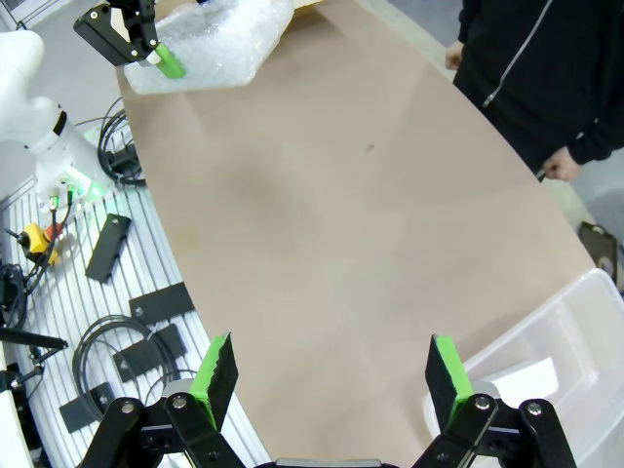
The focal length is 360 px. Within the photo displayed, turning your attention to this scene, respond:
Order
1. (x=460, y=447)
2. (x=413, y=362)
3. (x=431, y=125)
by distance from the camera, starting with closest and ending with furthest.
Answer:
(x=460, y=447) → (x=413, y=362) → (x=431, y=125)

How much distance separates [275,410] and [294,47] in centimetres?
69.2

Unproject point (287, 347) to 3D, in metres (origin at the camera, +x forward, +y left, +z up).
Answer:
(0.470, 0.024, -0.139)

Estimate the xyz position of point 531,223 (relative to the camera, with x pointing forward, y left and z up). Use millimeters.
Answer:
(471, -350, 33)

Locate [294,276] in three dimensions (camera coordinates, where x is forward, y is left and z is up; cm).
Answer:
(50.5, 1.4, -4.4)

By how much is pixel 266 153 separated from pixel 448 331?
40.4 cm

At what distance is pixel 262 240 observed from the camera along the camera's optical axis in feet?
1.751

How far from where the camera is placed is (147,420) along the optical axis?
0.089 meters

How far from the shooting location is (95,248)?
670 mm

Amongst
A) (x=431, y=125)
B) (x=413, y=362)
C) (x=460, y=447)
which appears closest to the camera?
(x=460, y=447)

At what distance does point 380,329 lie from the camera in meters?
0.458

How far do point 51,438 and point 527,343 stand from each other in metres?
0.884

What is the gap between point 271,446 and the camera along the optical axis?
1.390ft

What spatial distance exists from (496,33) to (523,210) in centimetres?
36.7

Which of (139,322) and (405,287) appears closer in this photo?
(405,287)

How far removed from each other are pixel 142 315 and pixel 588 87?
93.2cm

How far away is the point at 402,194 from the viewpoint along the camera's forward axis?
52.3 centimetres

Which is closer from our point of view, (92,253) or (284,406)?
(284,406)

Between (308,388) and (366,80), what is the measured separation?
0.543 metres

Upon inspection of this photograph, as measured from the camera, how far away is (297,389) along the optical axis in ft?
1.467

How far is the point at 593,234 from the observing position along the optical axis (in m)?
1.109

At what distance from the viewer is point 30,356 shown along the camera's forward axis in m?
0.568

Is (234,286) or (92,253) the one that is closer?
(234,286)
